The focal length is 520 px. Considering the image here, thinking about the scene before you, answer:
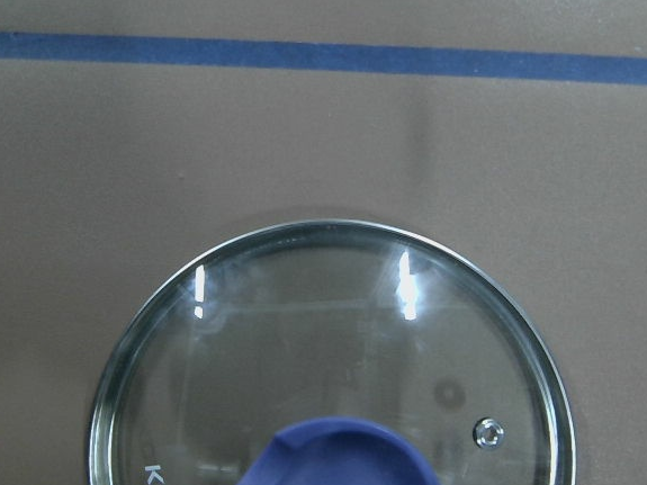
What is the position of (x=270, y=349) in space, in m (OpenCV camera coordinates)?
(-0.019, 0.039, 0.191)

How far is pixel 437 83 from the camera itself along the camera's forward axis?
0.194 meters

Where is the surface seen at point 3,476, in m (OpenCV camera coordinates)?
(-0.121, 0.088, 0.192)

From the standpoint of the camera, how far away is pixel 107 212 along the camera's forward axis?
19.3cm

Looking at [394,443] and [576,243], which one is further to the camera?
[576,243]

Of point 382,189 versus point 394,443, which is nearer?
point 394,443

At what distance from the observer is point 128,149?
0.193m

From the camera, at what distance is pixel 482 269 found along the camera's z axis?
0.635ft

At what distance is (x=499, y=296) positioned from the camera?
19.1 centimetres

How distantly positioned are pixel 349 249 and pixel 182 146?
0.236 feet

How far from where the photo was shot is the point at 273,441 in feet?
0.462

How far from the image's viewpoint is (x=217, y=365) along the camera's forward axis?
0.625 feet

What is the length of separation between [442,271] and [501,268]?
0.072 ft

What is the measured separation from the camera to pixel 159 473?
0.622ft

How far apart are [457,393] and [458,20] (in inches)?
5.37

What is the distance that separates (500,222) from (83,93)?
161 millimetres

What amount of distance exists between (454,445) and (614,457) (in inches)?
2.37

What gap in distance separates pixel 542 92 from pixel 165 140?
13.9cm

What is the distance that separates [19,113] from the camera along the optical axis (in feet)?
0.631

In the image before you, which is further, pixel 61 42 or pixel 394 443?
pixel 61 42

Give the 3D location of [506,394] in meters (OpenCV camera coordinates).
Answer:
(0.067, 0.056, 0.193)
